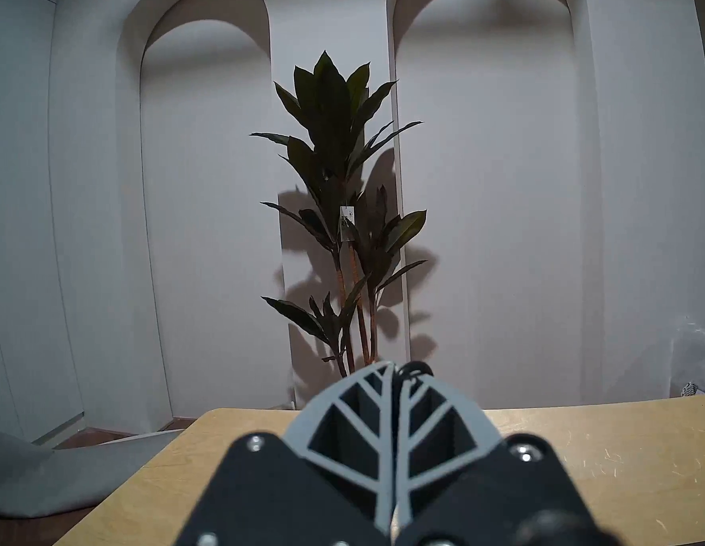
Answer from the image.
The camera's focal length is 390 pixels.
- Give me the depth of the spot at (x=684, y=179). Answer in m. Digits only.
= 1.258
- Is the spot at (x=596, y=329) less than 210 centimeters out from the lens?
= Yes.
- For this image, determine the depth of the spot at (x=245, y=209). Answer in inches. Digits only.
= 73.6
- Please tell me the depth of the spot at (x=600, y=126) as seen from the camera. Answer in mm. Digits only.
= 1309
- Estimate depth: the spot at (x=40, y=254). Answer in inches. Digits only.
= 71.2
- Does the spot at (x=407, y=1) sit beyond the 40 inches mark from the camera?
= Yes.
